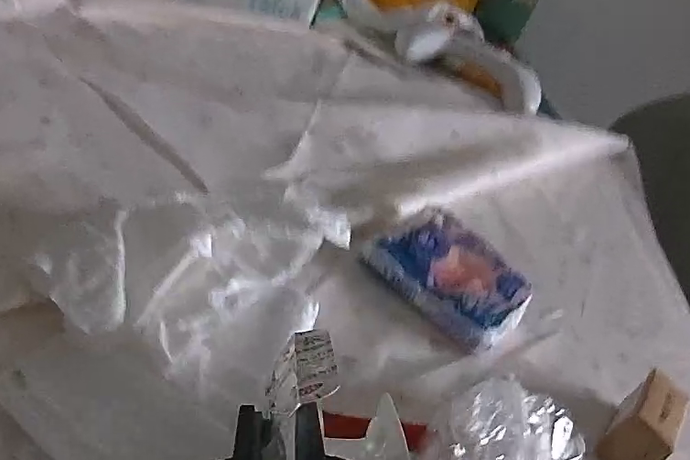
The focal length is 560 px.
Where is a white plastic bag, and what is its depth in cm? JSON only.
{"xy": [182, 270], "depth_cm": 17.9}
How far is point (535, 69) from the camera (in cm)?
90.1
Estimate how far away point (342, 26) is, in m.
0.512
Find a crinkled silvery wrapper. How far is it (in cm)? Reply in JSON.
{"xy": [308, 376], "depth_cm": 13.5}
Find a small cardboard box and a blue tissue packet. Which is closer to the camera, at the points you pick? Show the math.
Small cardboard box: pixel (642, 426), depth ≈ 19.1 cm
Blue tissue packet: pixel (446, 275), depth ≈ 24.9 cm
Compare the depths: 19.1 < 24.9
Answer: small cardboard box
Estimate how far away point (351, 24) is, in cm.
52.5
